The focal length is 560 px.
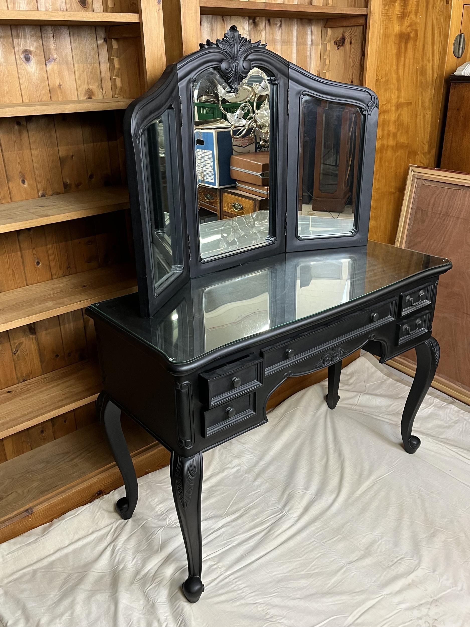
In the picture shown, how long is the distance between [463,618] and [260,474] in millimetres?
883

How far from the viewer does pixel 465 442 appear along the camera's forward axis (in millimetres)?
2420

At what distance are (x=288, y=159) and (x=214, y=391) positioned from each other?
0.99 meters

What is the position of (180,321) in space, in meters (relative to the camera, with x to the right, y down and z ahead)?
(-0.16, 0.02, 1.63)

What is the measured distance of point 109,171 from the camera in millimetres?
2107

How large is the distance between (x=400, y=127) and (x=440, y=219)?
1.63 ft

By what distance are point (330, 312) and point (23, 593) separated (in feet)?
4.36

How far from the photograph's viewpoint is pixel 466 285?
103 inches

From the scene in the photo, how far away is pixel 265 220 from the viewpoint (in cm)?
209

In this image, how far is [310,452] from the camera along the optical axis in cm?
240

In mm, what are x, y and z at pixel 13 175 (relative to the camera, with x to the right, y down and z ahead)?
(-754, -470, 1894)

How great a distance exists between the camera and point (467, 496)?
84.7 inches

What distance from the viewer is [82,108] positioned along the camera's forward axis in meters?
1.71

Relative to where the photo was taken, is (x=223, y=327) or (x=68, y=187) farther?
(x=68, y=187)

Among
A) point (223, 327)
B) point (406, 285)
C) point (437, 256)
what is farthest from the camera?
point (437, 256)

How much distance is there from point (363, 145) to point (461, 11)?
1.07 meters

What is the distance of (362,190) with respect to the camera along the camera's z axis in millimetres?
2215

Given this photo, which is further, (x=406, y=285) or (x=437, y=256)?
(x=437, y=256)

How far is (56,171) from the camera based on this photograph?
198 centimetres

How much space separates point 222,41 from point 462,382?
6.30 feet

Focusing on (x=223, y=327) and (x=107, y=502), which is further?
(x=107, y=502)

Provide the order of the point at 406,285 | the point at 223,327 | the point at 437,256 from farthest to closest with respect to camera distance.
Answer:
the point at 437,256 → the point at 406,285 → the point at 223,327

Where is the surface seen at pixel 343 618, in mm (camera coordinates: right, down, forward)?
(334, 934, 1705)
